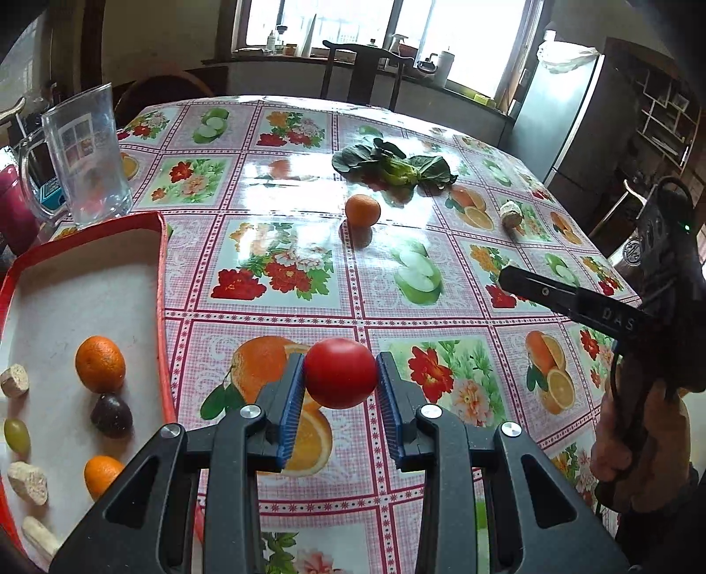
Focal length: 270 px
Query: In terms of distance to the camera, which is greater: the tomato at 341,373 or the spot at 527,188?
Result: the spot at 527,188
Query: Let me know how far beyond the spot at 419,489 the spot at 377,193 sits along the viewing direction.
Result: 18.7 cm
Query: distance the tomato at 341,373 and the spot at 419,489
Result: 10.2 cm
